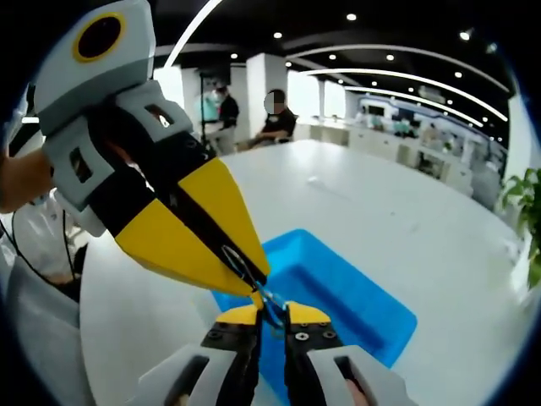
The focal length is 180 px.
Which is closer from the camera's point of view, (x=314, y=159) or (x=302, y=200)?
(x=302, y=200)

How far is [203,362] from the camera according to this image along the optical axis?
45mm

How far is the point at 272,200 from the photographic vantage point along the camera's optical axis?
0.38 meters

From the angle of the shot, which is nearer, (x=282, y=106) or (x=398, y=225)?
(x=398, y=225)

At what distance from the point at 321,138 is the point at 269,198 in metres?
2.83

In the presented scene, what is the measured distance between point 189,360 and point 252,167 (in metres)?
0.57

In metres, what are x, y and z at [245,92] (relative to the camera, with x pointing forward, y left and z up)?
(3.202, 0.591, 2.703)

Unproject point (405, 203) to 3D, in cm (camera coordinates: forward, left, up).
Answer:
(36.7, -33.9, 3.4)

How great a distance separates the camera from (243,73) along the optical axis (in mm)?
2979

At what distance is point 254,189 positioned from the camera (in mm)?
431

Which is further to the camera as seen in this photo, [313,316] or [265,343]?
[265,343]

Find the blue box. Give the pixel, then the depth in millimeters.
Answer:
[347, 299], 163 millimeters

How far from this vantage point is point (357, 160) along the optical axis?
26.50 inches

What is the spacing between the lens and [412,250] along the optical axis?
0.23 m

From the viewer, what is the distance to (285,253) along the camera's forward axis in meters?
0.21

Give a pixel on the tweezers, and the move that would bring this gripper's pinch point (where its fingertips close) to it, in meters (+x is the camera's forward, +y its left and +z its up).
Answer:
[243,268], offset (-0.065, 0.014, 0.044)

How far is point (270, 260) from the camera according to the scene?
0.20 metres

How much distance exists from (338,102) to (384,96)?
145.4 centimetres

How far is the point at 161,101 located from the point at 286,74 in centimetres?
422.1
